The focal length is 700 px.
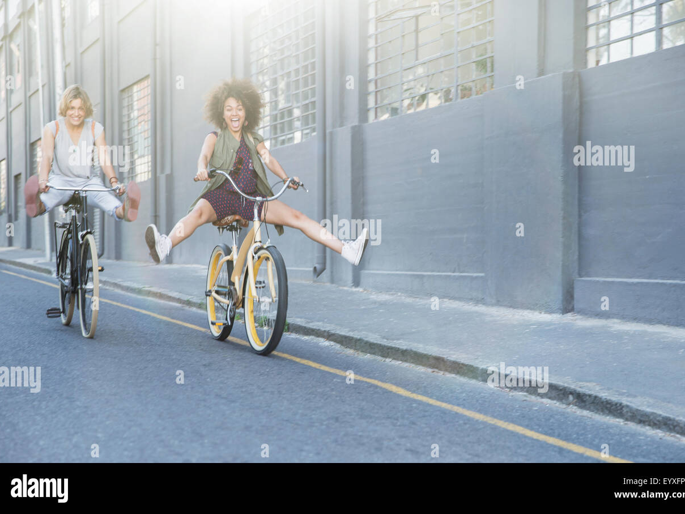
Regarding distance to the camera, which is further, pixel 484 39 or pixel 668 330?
pixel 484 39

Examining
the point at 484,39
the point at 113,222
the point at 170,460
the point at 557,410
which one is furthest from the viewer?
the point at 113,222

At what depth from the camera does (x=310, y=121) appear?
41.5ft

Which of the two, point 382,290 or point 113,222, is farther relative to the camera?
point 113,222

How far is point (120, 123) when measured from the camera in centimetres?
2028

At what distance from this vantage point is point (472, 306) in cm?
886

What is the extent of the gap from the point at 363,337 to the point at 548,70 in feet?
13.0

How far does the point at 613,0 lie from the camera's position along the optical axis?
774 centimetres

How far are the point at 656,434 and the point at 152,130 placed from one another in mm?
15593

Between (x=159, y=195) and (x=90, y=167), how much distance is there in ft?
35.0

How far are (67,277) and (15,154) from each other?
2717cm

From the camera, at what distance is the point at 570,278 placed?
7.88m

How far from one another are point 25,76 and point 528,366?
2879cm

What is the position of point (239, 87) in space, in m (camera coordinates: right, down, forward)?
(-0.97, -1.60, 6.63)

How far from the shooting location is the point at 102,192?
6962mm

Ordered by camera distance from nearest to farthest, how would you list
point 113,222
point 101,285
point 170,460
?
1. point 170,460
2. point 101,285
3. point 113,222

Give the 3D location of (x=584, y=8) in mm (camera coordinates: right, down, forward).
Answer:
(2765, -2835, 7976)

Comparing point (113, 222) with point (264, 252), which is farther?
point (113, 222)

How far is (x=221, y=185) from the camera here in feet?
21.1

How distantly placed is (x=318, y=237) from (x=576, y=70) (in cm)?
365

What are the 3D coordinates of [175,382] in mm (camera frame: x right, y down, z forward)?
(-1213, 913, 5112)

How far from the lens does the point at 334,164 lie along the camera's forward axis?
1162 centimetres
